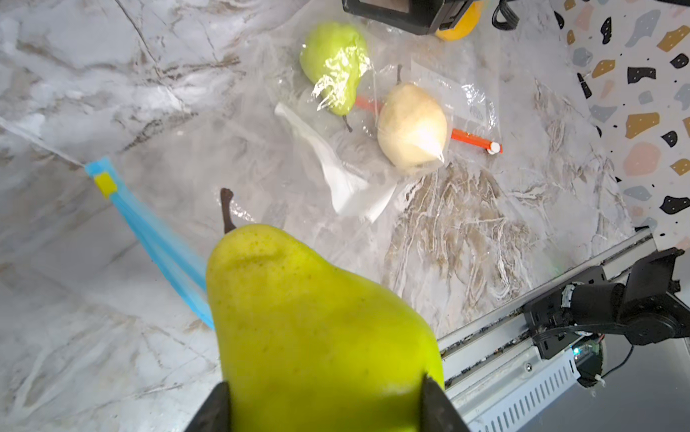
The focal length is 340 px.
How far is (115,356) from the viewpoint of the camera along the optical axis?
0.25 meters

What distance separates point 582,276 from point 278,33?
1.779ft

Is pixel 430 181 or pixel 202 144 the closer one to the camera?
pixel 202 144

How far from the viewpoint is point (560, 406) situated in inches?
18.33

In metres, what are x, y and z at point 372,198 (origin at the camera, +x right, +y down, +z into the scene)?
(0.030, -0.018, 0.387)

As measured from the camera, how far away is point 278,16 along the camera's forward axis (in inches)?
14.62

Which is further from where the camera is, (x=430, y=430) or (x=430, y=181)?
(x=430, y=181)

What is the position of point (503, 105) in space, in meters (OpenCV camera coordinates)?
(0.247, -0.162, 0.539)

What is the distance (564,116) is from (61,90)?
72.0cm

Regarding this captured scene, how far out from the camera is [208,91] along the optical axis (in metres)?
0.32

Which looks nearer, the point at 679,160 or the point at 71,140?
the point at 71,140

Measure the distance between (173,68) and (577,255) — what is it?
0.61 meters

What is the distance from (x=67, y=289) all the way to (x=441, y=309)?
0.36 meters

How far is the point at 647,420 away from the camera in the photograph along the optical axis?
551 mm

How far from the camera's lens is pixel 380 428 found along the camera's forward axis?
0.08 meters

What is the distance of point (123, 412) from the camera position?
0.24 metres

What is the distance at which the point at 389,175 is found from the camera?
40.5cm

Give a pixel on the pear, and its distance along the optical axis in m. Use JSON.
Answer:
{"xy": [309, 311], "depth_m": 0.101}
